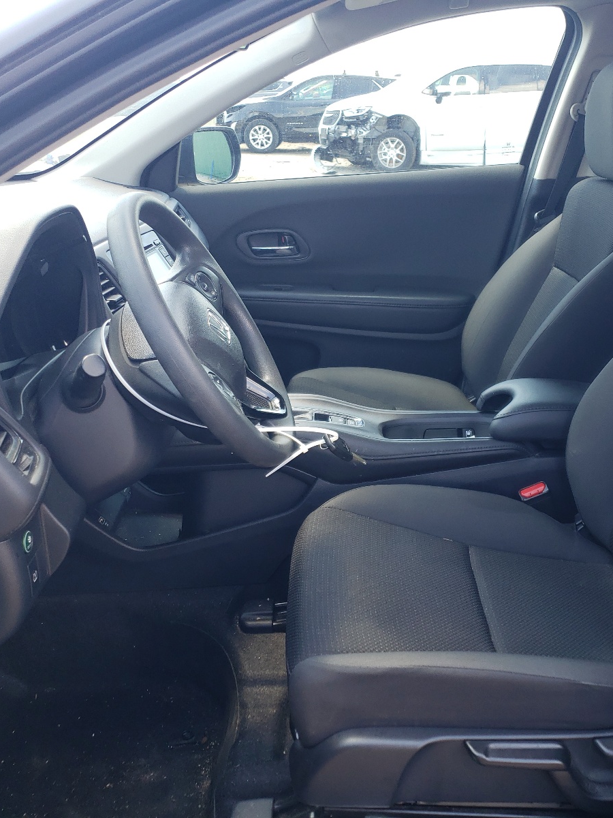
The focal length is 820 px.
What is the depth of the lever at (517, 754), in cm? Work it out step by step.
Opposite edges: (472, 754), (568, 755)
Real size ≈ 10.9 cm
Size in pixels = sqrt((568 - 472)^2 + (755 - 754)^2) = 96 px
Distance from the camera = focal length * real size / size in pixels = 820 * 10.9 / 96 = 93.1 cm
